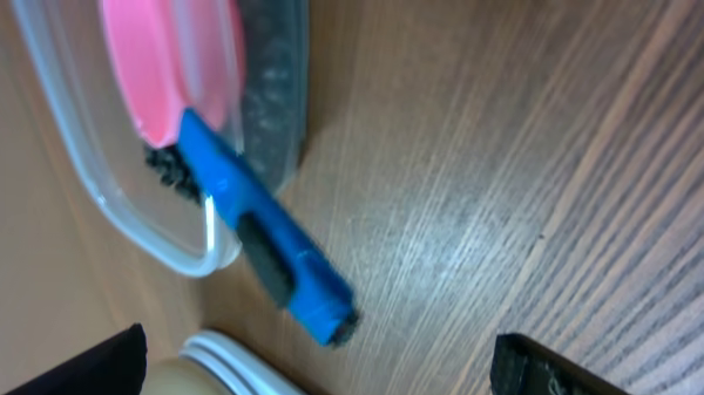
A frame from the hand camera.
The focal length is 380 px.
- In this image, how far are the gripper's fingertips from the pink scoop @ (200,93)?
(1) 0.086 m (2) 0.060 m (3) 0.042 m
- (1)
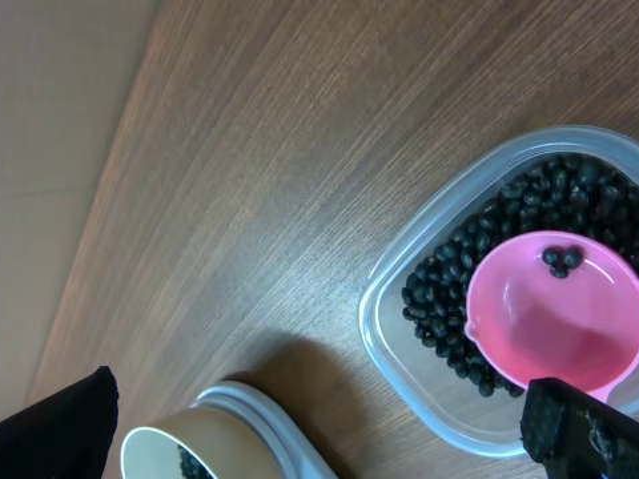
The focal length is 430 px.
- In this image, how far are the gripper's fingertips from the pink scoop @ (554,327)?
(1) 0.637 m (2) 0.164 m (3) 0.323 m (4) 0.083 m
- (2)
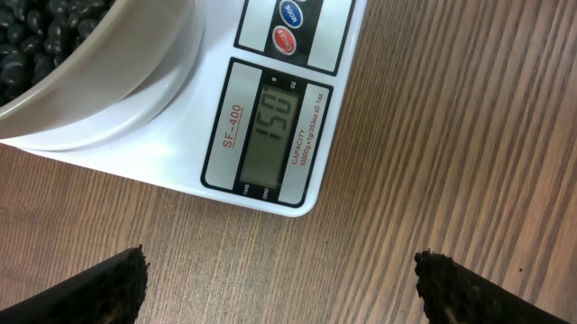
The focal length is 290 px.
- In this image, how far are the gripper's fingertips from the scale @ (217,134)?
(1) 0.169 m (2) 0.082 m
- (2)
